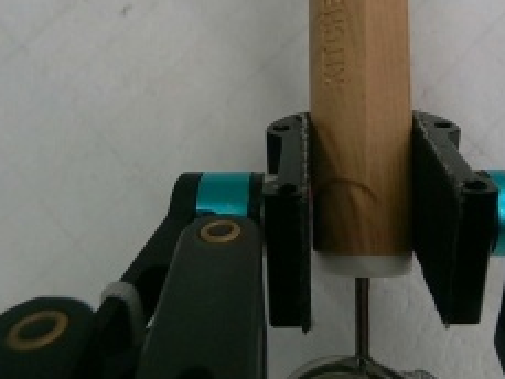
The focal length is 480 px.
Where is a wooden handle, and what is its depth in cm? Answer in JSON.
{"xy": [358, 31], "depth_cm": 9.8}
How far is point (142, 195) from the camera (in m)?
0.132
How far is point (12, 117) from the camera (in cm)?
14.0
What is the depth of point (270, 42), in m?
0.142
